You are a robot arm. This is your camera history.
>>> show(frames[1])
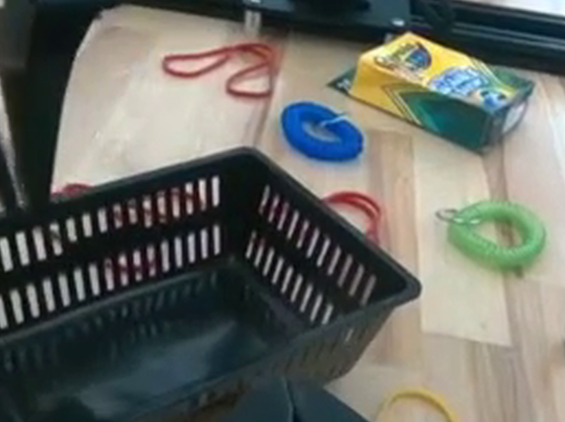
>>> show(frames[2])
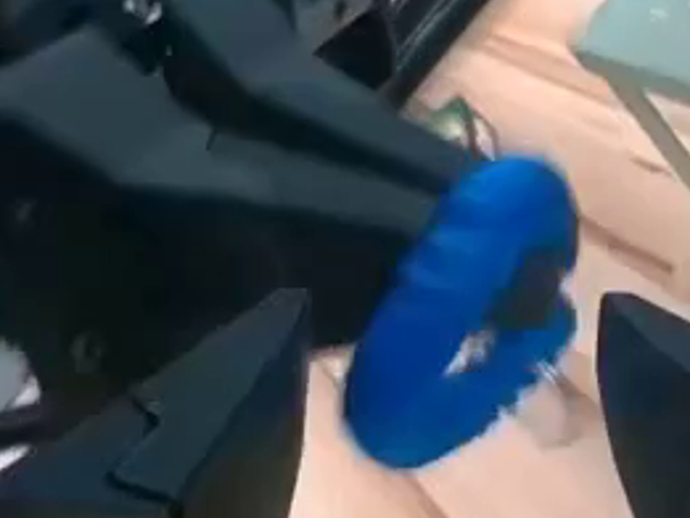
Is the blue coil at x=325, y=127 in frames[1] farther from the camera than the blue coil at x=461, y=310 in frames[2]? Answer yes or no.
yes

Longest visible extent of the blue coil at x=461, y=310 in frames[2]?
4.6 cm

